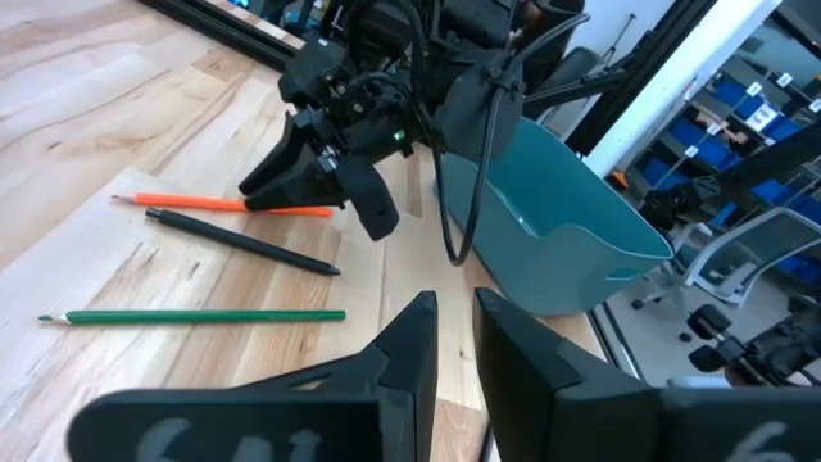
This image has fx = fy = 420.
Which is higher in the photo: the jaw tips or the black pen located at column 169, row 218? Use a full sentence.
The black pen located at column 169, row 218 is higher in the photo.
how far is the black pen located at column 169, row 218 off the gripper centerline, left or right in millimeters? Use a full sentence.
Centering the tool tip on the black pen located at column 169, row 218 calls for a sideways translation of 186 mm left.
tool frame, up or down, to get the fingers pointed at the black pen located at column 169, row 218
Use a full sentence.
For pointing at the black pen located at column 169, row 218, the required vertical shift in the gripper's frame is down.
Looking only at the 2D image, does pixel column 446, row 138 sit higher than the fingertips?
Yes.
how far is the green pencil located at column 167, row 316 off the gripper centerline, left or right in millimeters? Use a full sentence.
Centering the tool tip on the green pencil located at column 167, row 316 calls for a sideways translation of 157 mm left.
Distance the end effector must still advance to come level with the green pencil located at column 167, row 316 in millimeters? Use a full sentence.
In the gripper's forward direction, the gap from the tips to the green pencil located at column 167, row 316 measures 116 mm.
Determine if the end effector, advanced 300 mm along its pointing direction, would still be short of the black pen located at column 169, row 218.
No
